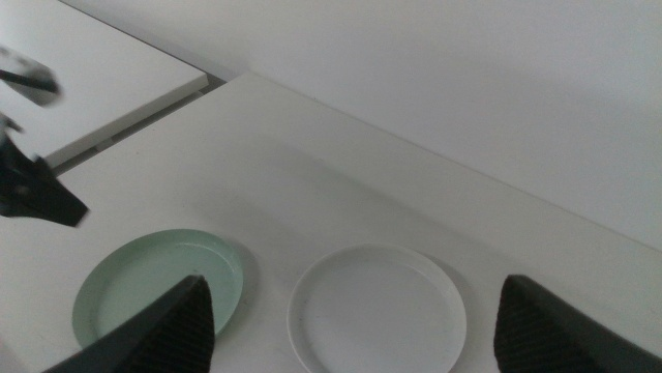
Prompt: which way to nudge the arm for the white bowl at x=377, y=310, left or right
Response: right

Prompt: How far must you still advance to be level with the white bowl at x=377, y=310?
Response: approximately 345 millimetres

